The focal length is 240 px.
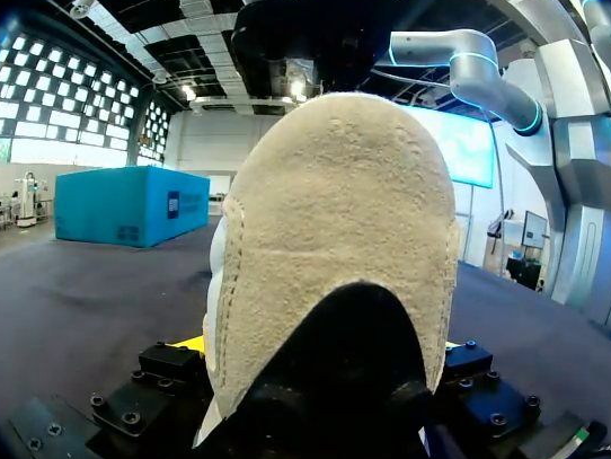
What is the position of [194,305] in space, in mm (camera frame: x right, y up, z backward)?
(-98, -65, -186)

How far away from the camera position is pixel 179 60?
379.7 cm

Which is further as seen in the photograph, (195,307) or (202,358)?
(195,307)

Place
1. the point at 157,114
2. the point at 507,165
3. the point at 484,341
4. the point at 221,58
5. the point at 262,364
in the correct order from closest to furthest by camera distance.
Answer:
the point at 262,364 → the point at 484,341 → the point at 507,165 → the point at 221,58 → the point at 157,114

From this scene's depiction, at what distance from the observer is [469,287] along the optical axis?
281mm

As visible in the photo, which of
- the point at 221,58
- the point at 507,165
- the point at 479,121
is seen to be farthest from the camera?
the point at 221,58

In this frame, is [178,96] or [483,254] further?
[178,96]

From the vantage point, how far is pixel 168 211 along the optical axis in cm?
41.4

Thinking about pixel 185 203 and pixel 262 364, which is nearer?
pixel 262 364

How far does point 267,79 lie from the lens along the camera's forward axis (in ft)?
16.442

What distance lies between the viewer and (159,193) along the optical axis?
0.368m

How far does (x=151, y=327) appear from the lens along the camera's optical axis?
0.137 metres

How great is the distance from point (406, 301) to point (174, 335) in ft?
0.503

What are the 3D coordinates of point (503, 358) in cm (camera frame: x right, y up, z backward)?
(14.9, -9.5, -11.3)

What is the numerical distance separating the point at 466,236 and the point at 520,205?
91.9 cm

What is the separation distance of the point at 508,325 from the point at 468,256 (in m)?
3.477

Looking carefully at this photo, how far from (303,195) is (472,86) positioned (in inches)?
21.06

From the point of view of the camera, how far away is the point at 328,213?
0.054m

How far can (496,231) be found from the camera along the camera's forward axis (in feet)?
7.364

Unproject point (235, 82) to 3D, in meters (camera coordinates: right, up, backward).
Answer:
(-1.769, 3.632, -4.914)

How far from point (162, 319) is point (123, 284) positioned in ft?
0.306

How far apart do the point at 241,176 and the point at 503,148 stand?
147.24 inches

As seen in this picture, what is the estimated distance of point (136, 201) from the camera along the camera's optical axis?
32.3 centimetres
